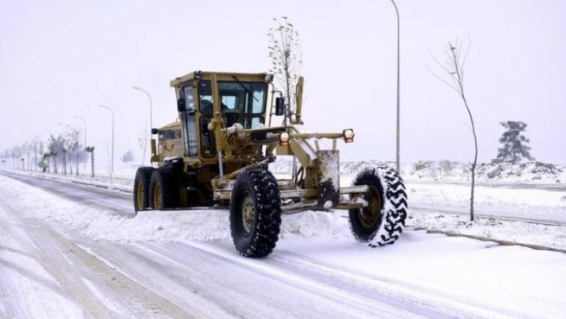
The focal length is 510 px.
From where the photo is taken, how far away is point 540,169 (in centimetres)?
3220

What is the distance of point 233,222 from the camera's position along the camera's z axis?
7167 mm

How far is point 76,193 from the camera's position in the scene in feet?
75.7

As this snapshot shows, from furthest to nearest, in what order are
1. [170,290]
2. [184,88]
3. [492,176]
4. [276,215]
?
1. [492,176]
2. [184,88]
3. [276,215]
4. [170,290]

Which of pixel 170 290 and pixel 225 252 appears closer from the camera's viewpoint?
pixel 170 290

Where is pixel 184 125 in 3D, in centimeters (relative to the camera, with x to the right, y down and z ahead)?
(-199, -68, 1037)

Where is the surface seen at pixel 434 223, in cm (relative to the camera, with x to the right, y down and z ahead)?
(291, 123, 982)

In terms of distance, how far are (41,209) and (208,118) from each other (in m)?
6.85

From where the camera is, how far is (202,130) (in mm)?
9774

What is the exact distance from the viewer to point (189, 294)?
16.2 feet

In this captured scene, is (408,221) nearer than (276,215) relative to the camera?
No

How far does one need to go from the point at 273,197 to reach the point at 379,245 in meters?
1.74

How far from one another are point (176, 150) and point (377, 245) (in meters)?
5.79

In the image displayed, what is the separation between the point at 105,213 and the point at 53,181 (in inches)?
1256

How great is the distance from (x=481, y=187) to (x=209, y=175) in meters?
17.5

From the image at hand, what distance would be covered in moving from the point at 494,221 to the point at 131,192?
1732 centimetres

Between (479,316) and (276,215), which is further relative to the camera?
(276,215)

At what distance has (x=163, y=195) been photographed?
34.0 ft

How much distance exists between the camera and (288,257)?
6.63 metres

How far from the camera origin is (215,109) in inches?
344

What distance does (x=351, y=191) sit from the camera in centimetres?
726

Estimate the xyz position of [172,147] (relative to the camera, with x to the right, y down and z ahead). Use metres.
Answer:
(-2.50, -0.27, 11.59)

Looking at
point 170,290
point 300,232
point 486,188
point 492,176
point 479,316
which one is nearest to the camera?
point 479,316
